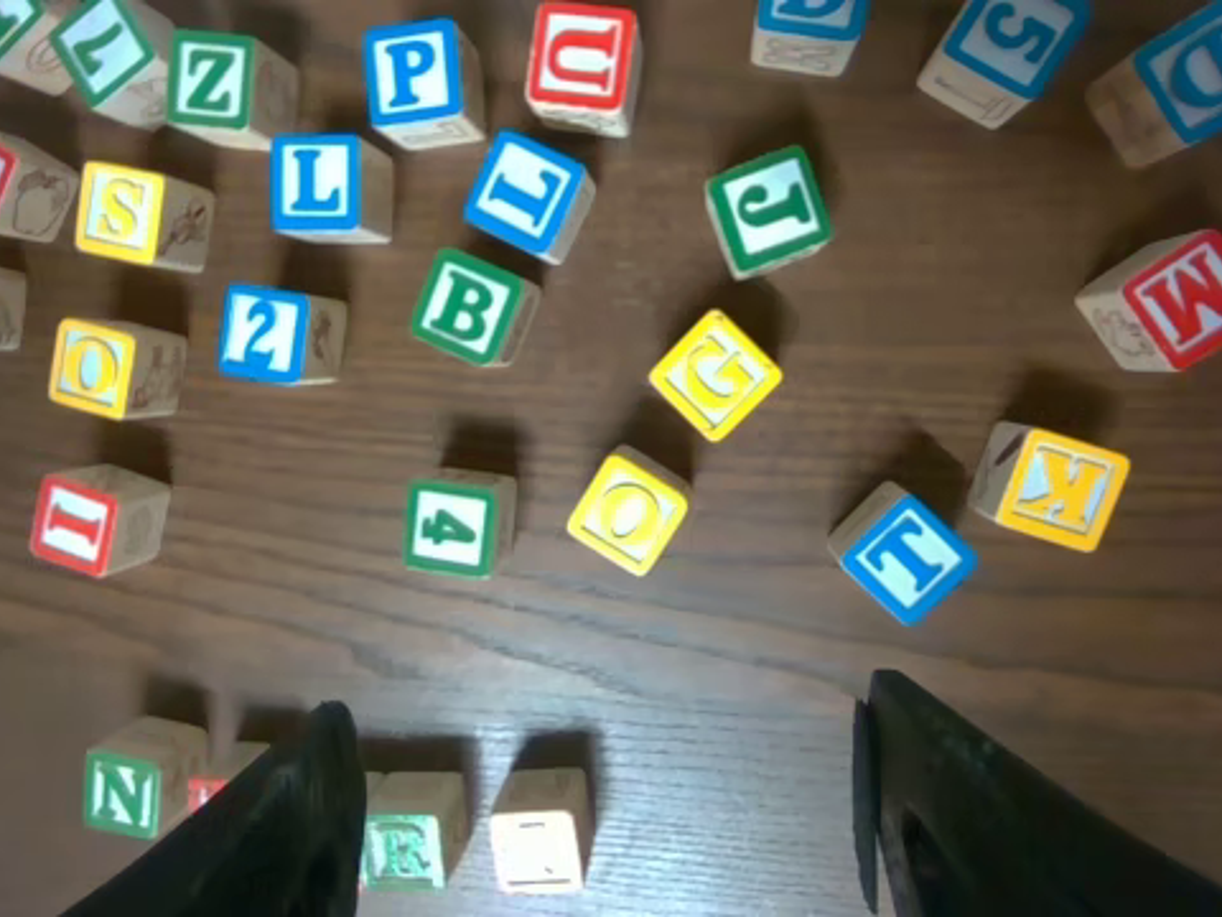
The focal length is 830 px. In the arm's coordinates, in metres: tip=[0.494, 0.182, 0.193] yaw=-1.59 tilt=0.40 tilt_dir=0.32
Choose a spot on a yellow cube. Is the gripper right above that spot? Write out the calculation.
Yellow cube: at (627, 520)
Where the gripper would land: (665, 537)
Error right in the image ≈ -0.012 m
Error up in the image ≈ 0.005 m
Image right, in the arm's axes = (cos(yaw), sin(yaw)) = (cos(-1.59), sin(-1.59)) = (-0.019, -1.000)
Image up, in the arm's axes = (-sin(yaw), cos(yaw)) = (1.000, -0.019)
Move = error right · image right + error up · image up = -0.012 · (-0.019, -1.000) + 0.005 · (1.000, -0.019) = (0.005, 0.012) m
New position = tip + move = (0.494, 0.182) + (0.005, 0.012) = (0.499, 0.194) m
Distance to move = √(0.005² + 0.012²) = 0.013 m
Lined up (within 0.02 m)? 0.013 < 0.02, so yes
